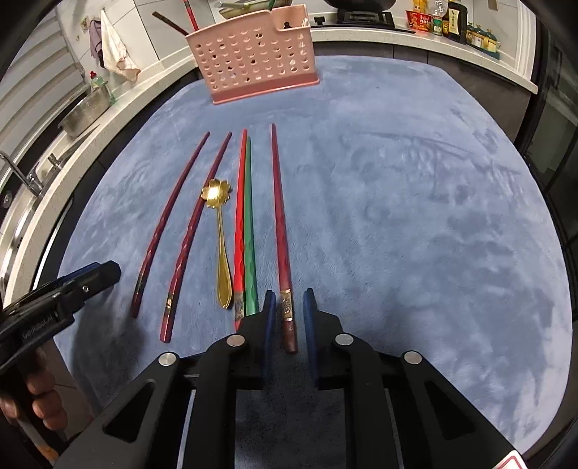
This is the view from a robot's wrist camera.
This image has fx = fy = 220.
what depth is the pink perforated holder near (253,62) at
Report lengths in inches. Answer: 10
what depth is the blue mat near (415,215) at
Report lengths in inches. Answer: 6
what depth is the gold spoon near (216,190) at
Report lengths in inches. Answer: 7
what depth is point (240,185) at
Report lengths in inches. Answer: 8
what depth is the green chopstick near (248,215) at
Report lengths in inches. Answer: 7
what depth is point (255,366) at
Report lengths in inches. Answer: 3
